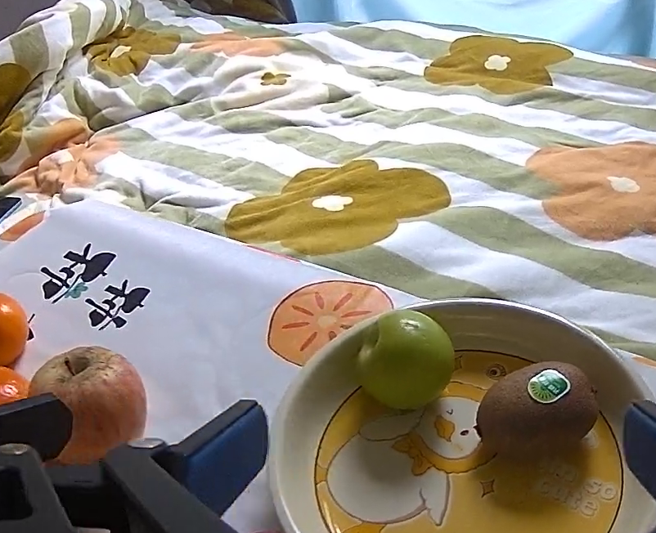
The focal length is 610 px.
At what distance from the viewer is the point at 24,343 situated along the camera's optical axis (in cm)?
41.8

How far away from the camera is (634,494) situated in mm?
256

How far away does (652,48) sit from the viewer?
1333mm

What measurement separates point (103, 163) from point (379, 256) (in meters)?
0.624

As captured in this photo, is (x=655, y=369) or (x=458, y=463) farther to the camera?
(x=655, y=369)

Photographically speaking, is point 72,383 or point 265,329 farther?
point 265,329

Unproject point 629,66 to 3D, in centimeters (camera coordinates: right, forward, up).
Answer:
(58.3, 105.5, 40.3)

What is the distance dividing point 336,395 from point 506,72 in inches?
37.47

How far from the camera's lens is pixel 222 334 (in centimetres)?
41.3

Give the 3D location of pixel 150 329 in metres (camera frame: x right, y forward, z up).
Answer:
(-0.130, 0.429, -0.044)

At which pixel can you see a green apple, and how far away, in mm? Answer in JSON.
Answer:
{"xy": [406, 359], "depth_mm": 313}

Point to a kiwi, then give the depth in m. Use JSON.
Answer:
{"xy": [537, 412], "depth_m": 0.280}

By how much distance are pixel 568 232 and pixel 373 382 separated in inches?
19.79

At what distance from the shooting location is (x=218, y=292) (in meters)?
0.450

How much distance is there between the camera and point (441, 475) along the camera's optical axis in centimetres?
30.0

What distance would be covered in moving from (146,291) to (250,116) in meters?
0.708

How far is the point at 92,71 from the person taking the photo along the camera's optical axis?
1.242 metres

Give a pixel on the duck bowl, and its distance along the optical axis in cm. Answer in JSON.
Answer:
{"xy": [303, 416], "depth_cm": 32.1}

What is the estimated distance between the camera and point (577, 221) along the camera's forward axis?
739 mm

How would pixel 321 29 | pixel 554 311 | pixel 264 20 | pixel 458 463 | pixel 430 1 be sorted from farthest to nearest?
pixel 264 20, pixel 430 1, pixel 321 29, pixel 554 311, pixel 458 463
